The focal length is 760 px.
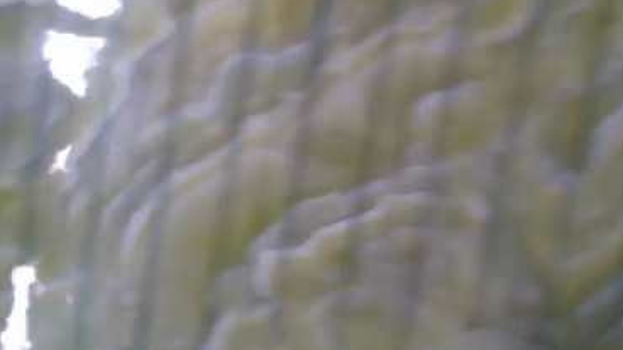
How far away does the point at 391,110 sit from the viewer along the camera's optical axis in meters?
0.423

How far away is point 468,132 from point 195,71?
156mm

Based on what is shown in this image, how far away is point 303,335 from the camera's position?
447mm

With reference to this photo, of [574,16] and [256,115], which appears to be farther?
[256,115]

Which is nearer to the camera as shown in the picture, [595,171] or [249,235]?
[595,171]

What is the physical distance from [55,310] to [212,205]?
0.115 metres

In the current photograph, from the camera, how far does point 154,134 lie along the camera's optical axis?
17.57 inches

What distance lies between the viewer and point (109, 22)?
442 millimetres

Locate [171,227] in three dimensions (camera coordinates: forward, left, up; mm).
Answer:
(452, 80, -30)

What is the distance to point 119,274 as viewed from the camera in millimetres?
460

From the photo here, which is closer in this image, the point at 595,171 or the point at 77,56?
the point at 595,171

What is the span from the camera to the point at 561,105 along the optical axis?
40.8 cm

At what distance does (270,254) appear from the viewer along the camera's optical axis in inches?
17.51

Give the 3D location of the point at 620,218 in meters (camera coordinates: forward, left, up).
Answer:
(0.410, -0.171, -0.024)

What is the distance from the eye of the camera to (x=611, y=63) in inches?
15.78

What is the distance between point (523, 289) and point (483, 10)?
157 millimetres

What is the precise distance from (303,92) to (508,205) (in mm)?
131

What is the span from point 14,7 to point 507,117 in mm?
282

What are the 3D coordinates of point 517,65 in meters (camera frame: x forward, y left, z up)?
(0.409, -0.112, 0.060)

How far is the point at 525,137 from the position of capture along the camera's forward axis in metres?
0.413

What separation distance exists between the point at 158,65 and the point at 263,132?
7.0 centimetres
